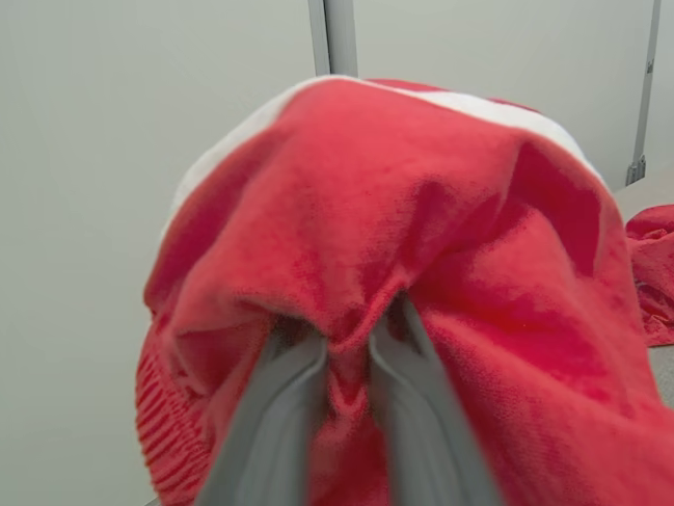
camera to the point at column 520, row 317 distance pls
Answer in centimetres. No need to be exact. Looking through the camera, the point at column 520, row 317 is about 10 centimetres away.
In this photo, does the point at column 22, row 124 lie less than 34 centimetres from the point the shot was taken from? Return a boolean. False
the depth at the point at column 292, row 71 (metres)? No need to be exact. From where the picture was taken, the point at column 292, row 71 is about 0.68 metres away.
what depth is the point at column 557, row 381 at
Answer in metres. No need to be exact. From where the picture was taken, the point at column 557, row 381 is about 0.09 metres away.
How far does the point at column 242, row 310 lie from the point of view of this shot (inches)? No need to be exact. The depth of the point at column 242, row 310 is 4 inches.
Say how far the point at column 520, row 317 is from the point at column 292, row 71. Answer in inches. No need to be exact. The segment joining the point at column 520, row 317 and the point at column 292, row 71 has a length of 25 inches.
